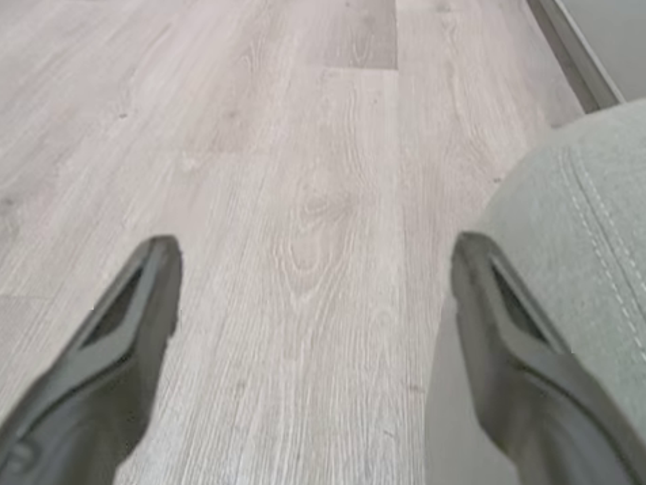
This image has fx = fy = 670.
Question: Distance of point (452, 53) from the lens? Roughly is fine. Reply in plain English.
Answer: About 1235 mm.

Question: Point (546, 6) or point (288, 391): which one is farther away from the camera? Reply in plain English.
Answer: Point (546, 6) is the farther one.

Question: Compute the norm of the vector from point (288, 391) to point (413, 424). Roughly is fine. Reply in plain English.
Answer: I'd say 114 mm.

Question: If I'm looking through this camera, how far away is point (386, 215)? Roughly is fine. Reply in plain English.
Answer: About 844 mm.

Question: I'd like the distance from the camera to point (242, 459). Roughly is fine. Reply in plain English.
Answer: That's 586 mm.

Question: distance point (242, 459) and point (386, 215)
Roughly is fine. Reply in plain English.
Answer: Best guess: 362 mm.

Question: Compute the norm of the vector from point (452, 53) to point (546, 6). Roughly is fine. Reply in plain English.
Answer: Just about 207 mm.

